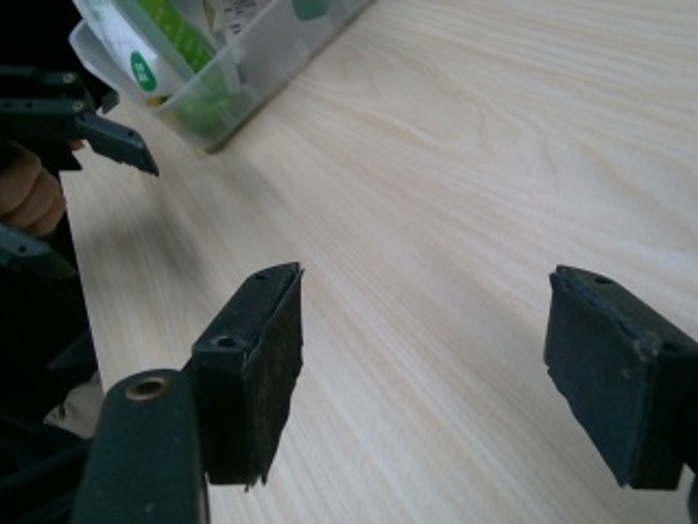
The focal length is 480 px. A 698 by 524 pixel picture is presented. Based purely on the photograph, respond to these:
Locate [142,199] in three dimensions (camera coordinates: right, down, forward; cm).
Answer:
(-16.2, -4.9, 38.5)

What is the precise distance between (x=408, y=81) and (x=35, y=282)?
114.6 cm

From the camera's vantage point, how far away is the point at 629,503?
0.126 m

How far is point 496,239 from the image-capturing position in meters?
0.194

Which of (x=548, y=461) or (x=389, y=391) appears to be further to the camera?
(x=389, y=391)

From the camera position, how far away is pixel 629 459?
0.071 metres

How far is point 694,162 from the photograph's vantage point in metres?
0.166

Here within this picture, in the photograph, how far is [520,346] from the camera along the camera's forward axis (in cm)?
16.5

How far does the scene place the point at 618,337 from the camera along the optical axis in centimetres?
7.4

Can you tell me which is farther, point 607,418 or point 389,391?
point 389,391

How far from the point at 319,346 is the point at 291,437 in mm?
40

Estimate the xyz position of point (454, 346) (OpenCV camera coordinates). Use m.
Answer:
(0.041, 0.032, 0.179)

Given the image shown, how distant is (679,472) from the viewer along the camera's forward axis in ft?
0.230

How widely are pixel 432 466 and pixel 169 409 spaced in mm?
120

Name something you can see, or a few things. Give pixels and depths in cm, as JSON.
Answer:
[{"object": "bin", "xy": [234, 75], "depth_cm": 33.3}]

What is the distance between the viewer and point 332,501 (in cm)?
17.2

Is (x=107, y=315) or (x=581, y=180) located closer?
(x=581, y=180)

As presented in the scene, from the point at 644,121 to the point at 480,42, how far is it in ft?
0.385
